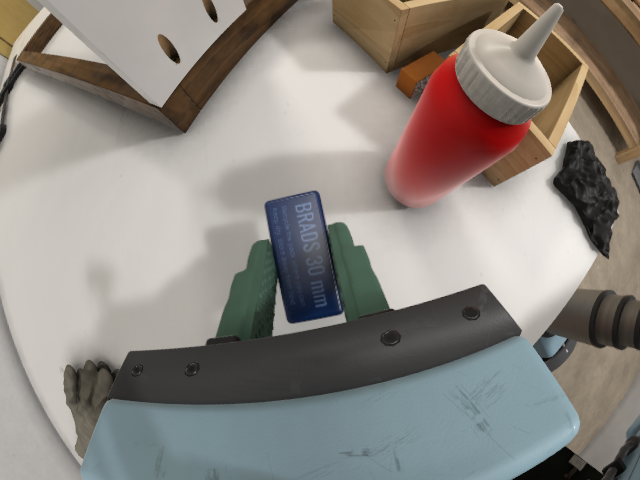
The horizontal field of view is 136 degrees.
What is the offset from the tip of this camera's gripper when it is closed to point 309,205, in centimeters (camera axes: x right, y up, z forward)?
(0.4, 2.2, -0.7)

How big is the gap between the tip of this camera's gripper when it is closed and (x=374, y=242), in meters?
0.084

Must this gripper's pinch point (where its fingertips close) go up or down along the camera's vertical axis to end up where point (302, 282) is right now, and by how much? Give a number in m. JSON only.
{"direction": "down", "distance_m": 0.019}

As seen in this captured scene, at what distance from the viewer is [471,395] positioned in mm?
38

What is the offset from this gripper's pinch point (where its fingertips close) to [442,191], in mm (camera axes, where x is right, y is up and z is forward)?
(89, 35, 8)

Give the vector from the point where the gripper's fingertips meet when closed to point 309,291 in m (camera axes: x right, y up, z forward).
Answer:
(0.005, -0.023, -0.011)

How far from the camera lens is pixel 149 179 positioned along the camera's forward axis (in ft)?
0.769

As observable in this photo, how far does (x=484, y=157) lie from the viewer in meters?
0.101

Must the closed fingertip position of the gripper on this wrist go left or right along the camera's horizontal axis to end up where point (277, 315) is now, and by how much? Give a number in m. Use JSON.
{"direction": "left", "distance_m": 0.025}

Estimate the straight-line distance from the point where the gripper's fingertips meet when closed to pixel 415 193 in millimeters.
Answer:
89

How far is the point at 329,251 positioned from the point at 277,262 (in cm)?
2.9

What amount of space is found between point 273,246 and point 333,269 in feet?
0.113

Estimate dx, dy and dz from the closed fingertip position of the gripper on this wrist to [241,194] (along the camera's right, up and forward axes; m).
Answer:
(-0.058, 0.043, 0.074)

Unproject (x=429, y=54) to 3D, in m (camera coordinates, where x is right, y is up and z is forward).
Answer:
(0.105, 0.178, 0.202)

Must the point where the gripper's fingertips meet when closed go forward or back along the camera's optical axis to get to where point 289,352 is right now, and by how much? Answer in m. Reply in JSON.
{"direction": "back", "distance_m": 0.092}

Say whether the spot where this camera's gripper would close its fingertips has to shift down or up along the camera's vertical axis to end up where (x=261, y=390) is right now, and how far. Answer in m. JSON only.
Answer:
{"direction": "down", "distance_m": 0.029}

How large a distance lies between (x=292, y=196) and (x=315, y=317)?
6.7 centimetres

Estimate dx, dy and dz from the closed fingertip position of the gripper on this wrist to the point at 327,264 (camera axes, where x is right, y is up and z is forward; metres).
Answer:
(0.014, -0.009, -0.010)

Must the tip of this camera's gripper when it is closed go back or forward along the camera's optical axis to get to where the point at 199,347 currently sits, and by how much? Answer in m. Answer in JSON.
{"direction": "back", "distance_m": 0.086}

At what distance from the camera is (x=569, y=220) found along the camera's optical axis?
0.678ft
